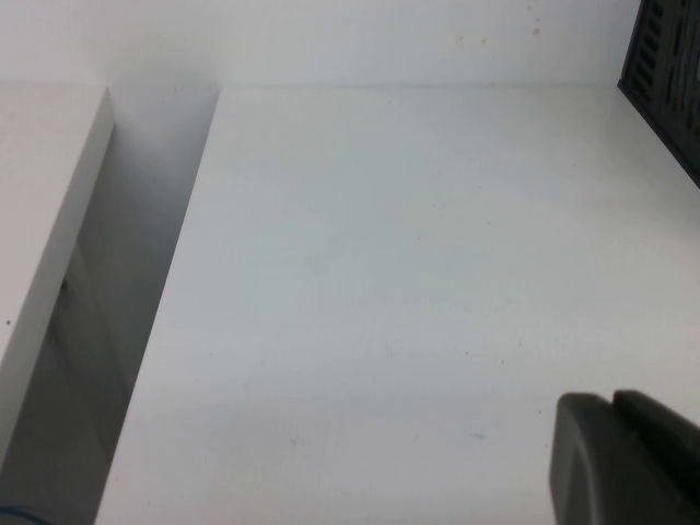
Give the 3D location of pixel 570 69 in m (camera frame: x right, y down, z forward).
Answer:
(0.192, -0.173, 0.570)

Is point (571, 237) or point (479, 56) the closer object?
point (571, 237)

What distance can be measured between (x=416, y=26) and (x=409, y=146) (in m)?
0.115

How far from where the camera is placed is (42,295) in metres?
0.370

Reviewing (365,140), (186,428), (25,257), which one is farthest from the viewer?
(365,140)

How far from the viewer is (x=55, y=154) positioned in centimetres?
46.6

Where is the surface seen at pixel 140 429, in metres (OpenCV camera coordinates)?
(-0.089, 0.069, 0.288)

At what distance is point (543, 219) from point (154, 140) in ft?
1.154

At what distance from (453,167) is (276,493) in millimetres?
281

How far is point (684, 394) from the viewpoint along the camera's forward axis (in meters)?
0.312

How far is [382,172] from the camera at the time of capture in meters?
0.460

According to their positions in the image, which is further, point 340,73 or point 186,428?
point 340,73

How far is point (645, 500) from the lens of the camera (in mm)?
76

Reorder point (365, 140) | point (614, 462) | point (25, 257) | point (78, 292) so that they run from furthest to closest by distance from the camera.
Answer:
point (78, 292) > point (365, 140) > point (25, 257) > point (614, 462)

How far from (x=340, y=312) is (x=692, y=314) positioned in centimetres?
19.0

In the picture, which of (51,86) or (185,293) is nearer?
(185,293)

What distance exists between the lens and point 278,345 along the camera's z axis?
32.8 cm

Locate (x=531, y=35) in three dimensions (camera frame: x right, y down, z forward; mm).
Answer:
(152, -194, 548)

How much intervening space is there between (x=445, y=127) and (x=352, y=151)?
85 millimetres

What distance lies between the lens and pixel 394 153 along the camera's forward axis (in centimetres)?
48.2

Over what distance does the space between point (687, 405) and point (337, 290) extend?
0.585 ft

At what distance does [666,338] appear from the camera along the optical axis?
34.2cm

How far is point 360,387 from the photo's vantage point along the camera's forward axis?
0.308 m
